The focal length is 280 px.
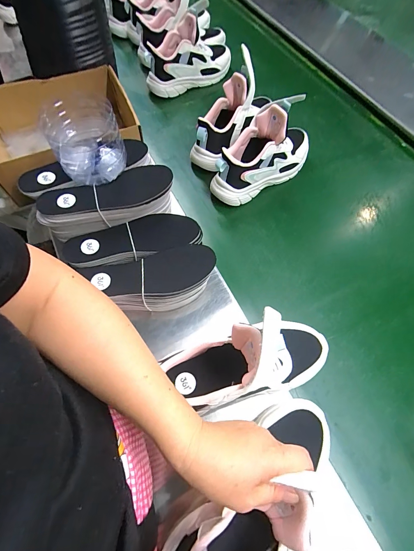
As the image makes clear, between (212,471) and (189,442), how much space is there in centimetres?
2.7

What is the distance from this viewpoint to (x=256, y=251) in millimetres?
530

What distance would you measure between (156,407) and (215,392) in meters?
0.087

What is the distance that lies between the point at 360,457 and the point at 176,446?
30.8 cm

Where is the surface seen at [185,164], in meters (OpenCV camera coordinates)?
(-0.048, -0.253, 0.639)

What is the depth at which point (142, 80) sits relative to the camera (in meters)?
0.770

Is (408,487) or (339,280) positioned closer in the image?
(408,487)

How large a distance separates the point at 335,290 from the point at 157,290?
31.8 cm

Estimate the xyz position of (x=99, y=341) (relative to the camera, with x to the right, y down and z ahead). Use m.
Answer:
(-0.088, 0.054, 0.230)

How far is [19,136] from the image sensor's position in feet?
1.928

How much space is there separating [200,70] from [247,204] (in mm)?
418

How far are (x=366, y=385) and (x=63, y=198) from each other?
55.1 cm

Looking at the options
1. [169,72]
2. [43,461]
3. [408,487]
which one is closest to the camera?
[43,461]

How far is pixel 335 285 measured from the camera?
1.678 feet

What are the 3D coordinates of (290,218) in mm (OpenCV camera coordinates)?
(175, -119, 587)

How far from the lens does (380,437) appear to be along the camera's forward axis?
40.0cm

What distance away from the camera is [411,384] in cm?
43.1

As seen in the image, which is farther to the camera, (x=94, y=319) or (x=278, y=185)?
(x=278, y=185)

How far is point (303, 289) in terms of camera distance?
0.495 m

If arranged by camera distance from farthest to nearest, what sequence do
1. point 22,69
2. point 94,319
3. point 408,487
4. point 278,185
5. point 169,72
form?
point 22,69 → point 169,72 → point 278,185 → point 408,487 → point 94,319

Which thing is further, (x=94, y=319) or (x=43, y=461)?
(x=94, y=319)

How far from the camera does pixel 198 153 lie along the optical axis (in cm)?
59.7

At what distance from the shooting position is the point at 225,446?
23.1cm
